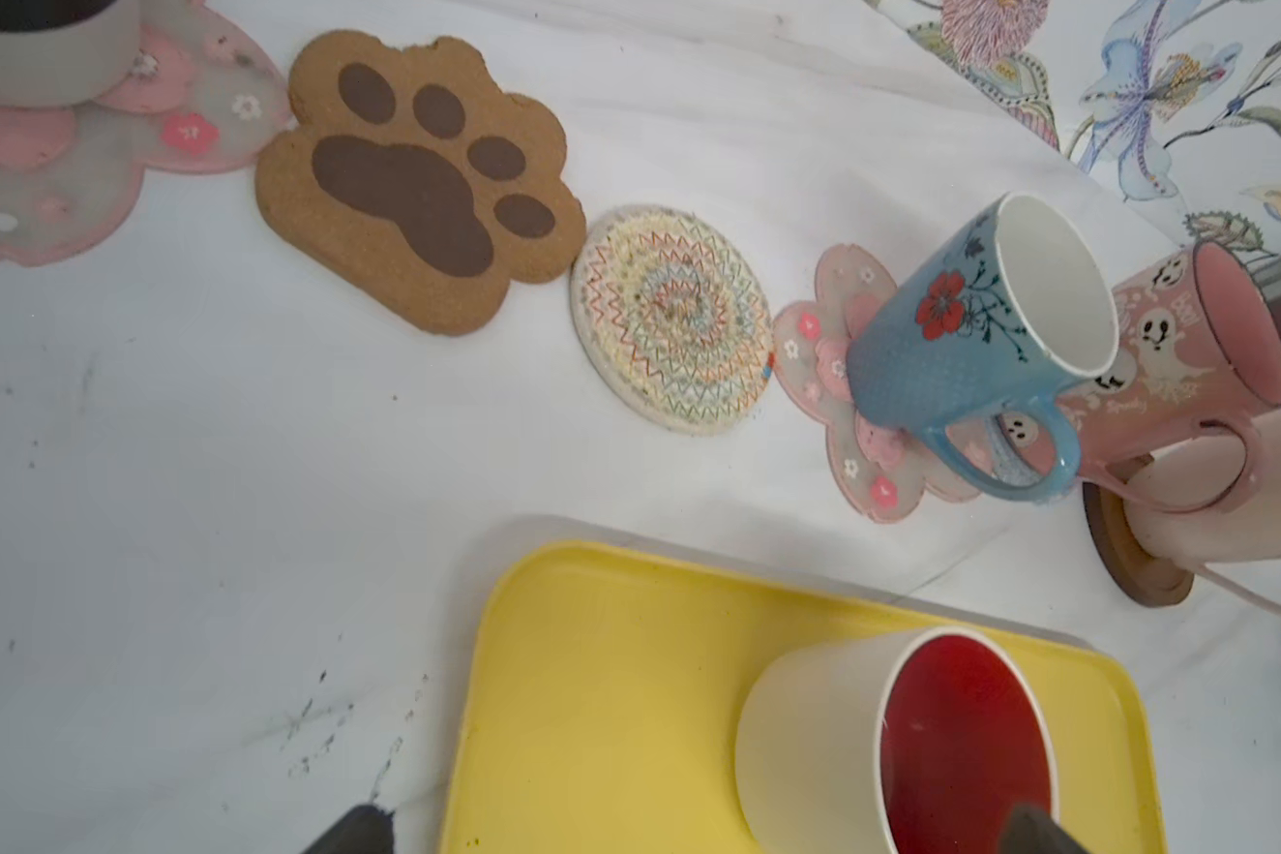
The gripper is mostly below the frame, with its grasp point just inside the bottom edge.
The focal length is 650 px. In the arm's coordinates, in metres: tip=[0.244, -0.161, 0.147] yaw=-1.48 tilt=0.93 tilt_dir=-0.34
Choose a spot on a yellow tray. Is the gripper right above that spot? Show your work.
Yellow tray: pixel (580, 716)
Where the gripper would land: (478, 790)
Error right in the image ≈ 0.033 m
Error up in the image ≈ 0.021 m
Image right, in the arm's axes = (cos(yaw), sin(yaw)) = (cos(-1.48), sin(-1.48)) = (0.091, -0.996)
Image up, in the arm's axes = (-sin(yaw), cos(yaw)) = (0.996, 0.091)
Move = error right * image right + error up * image up = 0.033 * (0.091, -0.996) + 0.021 * (0.996, 0.091) = (0.024, -0.031) m
Goal = tip + move = (0.244, -0.161) + (0.024, -0.031) = (0.268, -0.192) m
Distance to move = sqrt(0.024^2 + (-0.031)^2) = 0.039 m
Lined up (within 0.02 m)? 0.039 >= 0.02, so no
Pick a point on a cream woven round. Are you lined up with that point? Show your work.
Cream woven round: pixel (670, 320)
Where the gripper would land: (478, 790)
Error right in the image ≈ 0.065 m
Error up in the image ≈ 0.179 m
Image right, in the arm's axes = (cos(yaw), sin(yaw)) = (cos(-1.48), sin(-1.48)) = (0.091, -0.996)
Image up, in the arm's axes = (-sin(yaw), cos(yaw)) = (0.996, 0.091)
Move = error right * image right + error up * image up = 0.065 * (0.091, -0.996) + 0.179 * (0.996, 0.091) = (0.184, -0.048) m
Goal = tip + move = (0.244, -0.161) + (0.184, -0.048) = (0.428, -0.209) m
Distance to move = sqrt(0.184^2 + (-0.048)^2) = 0.190 m
Lined up (within 0.02 m)? 0.190 >= 0.02, so no
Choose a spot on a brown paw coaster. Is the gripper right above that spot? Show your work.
Brown paw coaster: pixel (419, 184)
Where the gripper would land: (478, 790)
Error right in the image ≈ -0.044 m
Error up in the image ≈ 0.202 m
Image right, in the arm's axes = (cos(yaw), sin(yaw)) = (cos(-1.48), sin(-1.48)) = (0.091, -0.996)
Image up, in the arm's axes = (-sin(yaw), cos(yaw)) = (0.996, 0.091)
Move = error right * image right + error up * image up = -0.044 * (0.091, -0.996) + 0.202 * (0.996, 0.091) = (0.197, 0.062) m
Goal = tip + move = (0.244, -0.161) + (0.197, 0.062) = (0.441, -0.099) m
Distance to move = sqrt(0.197^2 + 0.062^2) = 0.207 m
Lined up (within 0.02 m)? 0.207 >= 0.02, so no
